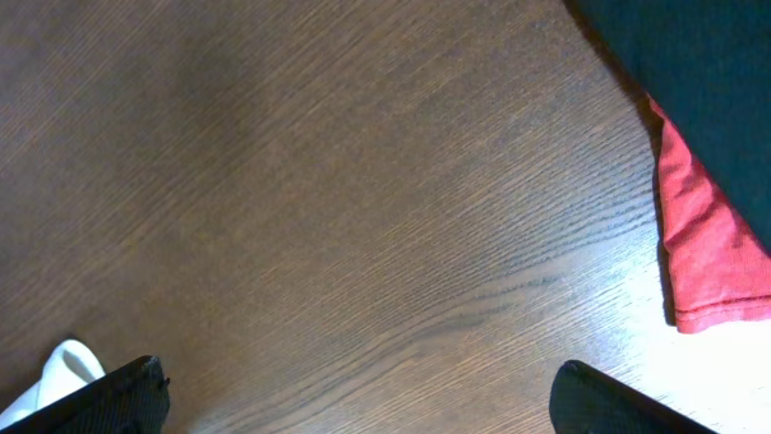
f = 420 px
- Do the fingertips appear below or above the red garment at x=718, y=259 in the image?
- below
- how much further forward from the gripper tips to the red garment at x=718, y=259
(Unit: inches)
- about 5 inches
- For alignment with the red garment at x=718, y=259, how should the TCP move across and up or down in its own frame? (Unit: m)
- right by 0.20 meters / down by 0.04 meters
